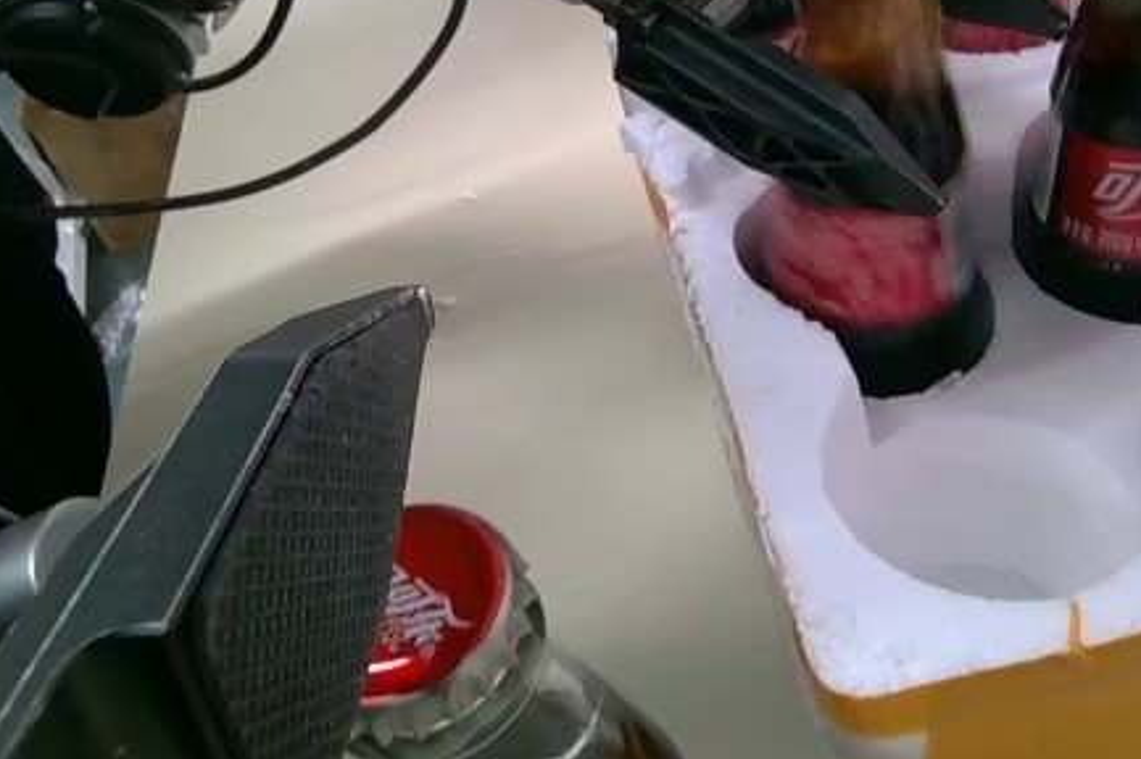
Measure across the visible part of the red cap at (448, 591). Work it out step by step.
Real size ~ 2.2 cm
Opposite edges: (426, 689), (466, 514)
Apparent size = sqrt((466 - 426)**2 + (689 - 514)**2) = 180 px
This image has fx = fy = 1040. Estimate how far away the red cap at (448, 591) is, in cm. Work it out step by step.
Distance from the camera = focal length * real size / apparent size = 1040 * 2.2 / 180 = 12.7 cm
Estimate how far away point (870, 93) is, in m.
0.225
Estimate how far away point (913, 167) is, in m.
0.225
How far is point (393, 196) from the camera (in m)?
0.490
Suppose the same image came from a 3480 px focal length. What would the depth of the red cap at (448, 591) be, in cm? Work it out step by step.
Distance from the camera = focal length * real size / apparent size = 3480 * 2.2 / 180 = 42.5 cm
